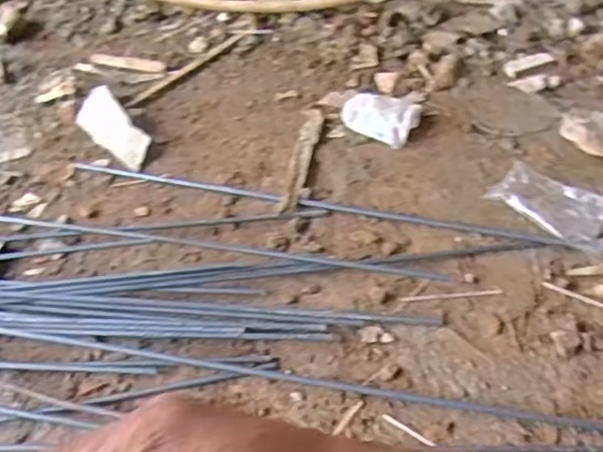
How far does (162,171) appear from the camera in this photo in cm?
82.7

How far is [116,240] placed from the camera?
0.75 metres

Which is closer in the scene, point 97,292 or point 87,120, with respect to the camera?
point 97,292

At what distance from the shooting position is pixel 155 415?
21.5cm

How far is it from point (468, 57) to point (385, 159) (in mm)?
236

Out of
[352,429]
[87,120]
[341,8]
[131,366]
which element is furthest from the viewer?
[341,8]

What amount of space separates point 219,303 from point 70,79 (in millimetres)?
498

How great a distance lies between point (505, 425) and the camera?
56.9cm

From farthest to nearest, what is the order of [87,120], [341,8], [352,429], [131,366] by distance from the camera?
[341,8]
[87,120]
[131,366]
[352,429]

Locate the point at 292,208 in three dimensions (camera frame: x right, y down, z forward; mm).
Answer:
(-10, -21, 751)

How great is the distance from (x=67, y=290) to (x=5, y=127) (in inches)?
14.25

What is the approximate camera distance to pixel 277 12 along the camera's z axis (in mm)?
1018

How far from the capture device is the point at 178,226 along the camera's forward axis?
0.76 meters

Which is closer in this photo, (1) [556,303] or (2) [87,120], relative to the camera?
(1) [556,303]

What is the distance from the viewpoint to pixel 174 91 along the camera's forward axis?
93.6cm

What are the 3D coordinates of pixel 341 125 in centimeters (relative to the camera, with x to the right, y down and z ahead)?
(5.3, -13.5, 83.6)

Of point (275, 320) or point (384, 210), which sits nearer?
point (275, 320)

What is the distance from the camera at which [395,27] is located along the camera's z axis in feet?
3.13

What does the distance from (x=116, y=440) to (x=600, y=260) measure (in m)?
0.59

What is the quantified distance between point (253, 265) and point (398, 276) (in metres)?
0.16

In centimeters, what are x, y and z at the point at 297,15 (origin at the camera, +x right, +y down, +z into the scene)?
(-0.7, -34.0, 100.7)

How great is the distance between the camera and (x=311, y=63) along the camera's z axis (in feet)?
3.06

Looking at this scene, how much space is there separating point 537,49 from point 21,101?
2.540 feet
